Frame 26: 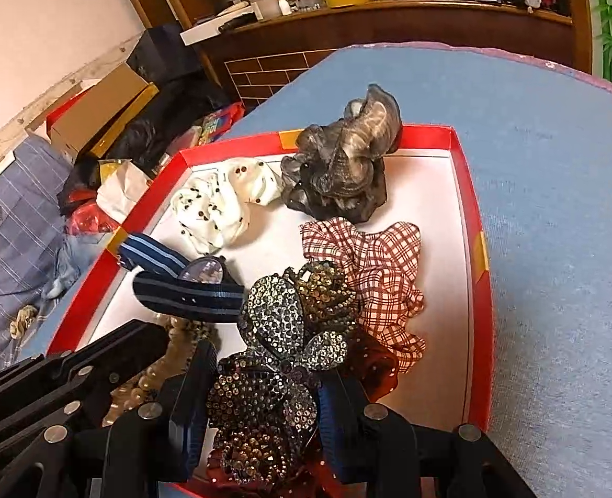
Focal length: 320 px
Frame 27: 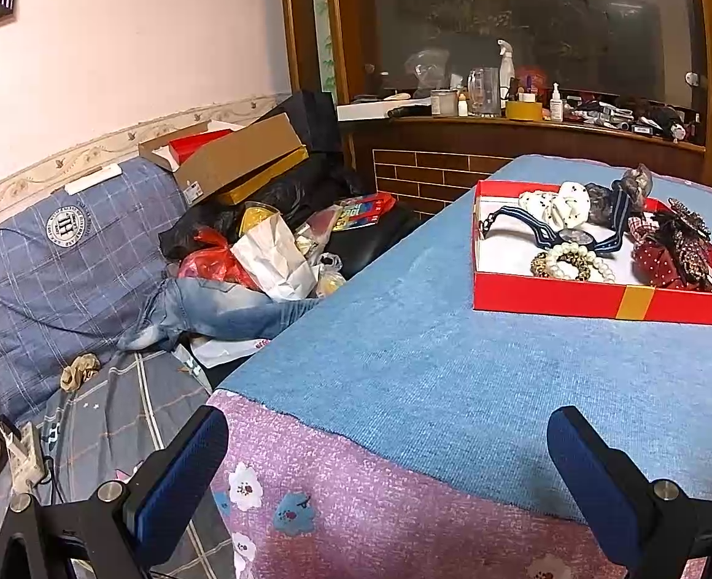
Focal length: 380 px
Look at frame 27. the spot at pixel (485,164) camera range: 1027 millimetres
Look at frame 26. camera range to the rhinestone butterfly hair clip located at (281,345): 104 millimetres
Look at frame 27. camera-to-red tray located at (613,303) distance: 225 millimetres
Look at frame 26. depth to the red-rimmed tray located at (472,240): 168 millimetres
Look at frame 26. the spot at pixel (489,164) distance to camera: 235 millimetres
